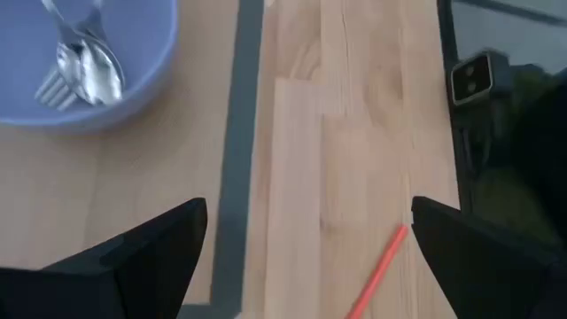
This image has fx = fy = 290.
My fingers reach the fork seen at (56, 96) once I move 185 mm to the left, 29 mm up and 122 mm forward.
Along the gripper's pointing direction, the red straw lies ahead of the fingertips by 96 mm.
The sideways correction needed to align the end effector with the red straw is 55 mm to the right.
The displacement from the fingertips to the lavender bowl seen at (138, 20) in the end-effector frame is 128 mm to the left, 84 mm up and 153 mm forward.
Judging by the wrist camera, the tool tip reaches alignment with the red straw by moving down.
